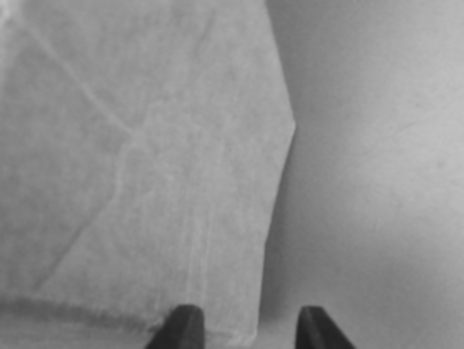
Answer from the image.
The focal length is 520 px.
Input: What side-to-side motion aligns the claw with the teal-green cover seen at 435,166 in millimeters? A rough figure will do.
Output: 81 to the right
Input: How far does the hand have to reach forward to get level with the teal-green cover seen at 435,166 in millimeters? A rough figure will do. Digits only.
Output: 116
